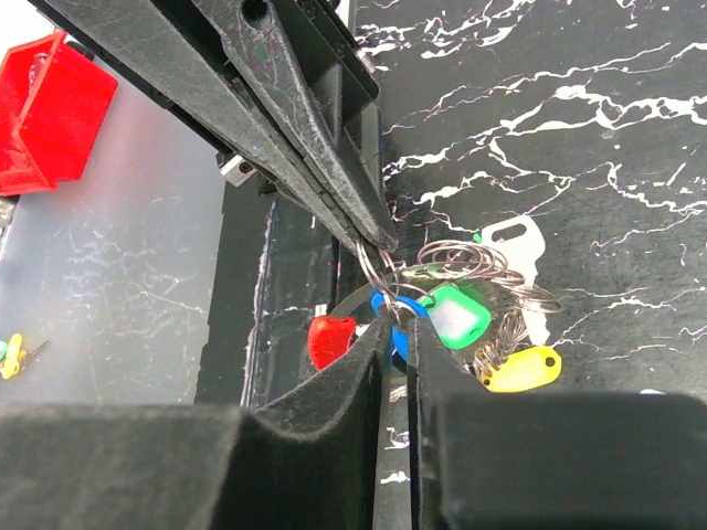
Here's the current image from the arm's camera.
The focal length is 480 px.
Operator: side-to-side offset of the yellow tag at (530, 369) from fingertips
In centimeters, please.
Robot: right by 7.1
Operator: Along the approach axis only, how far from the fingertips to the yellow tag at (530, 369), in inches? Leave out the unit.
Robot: 2.0
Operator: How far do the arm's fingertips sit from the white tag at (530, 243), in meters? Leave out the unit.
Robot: 0.182
